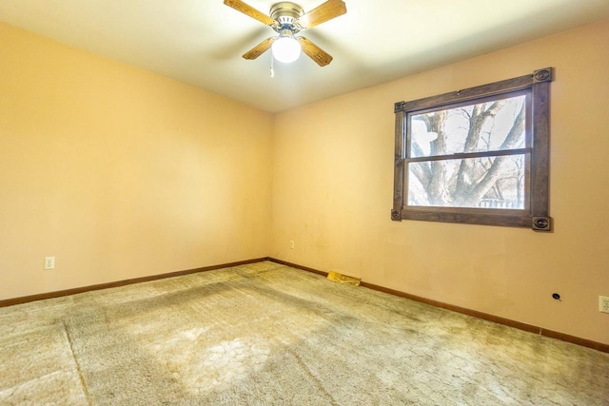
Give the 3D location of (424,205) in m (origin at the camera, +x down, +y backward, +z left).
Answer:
(0.03, -2.99, -1.33)

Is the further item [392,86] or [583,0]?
[392,86]

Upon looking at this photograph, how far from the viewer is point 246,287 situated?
126 inches

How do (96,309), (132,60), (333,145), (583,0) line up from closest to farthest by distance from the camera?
(583,0) → (96,309) → (132,60) → (333,145)

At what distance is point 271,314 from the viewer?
97.4 inches

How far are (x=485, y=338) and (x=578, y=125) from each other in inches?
72.5

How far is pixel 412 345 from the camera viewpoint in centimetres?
199

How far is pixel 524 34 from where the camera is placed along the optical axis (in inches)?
89.7

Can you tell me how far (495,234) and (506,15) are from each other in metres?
1.79

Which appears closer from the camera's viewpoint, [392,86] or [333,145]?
[392,86]

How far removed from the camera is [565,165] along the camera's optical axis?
2203mm

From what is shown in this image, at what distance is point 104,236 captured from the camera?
2.95 m

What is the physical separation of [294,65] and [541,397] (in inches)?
128

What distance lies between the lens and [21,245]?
2506 millimetres

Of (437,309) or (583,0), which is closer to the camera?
(583,0)

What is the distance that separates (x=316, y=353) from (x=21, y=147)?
3.15m

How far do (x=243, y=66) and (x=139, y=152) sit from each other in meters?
1.58

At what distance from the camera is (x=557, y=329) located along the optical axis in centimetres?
219

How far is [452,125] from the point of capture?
2.85 metres

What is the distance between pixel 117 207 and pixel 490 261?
12.8ft

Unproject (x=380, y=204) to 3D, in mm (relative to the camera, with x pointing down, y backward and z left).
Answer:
(23, -3297, -920)

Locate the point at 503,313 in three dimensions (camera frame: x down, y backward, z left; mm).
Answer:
(991, -2434, -1790)

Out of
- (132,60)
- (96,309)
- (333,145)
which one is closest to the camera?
(96,309)
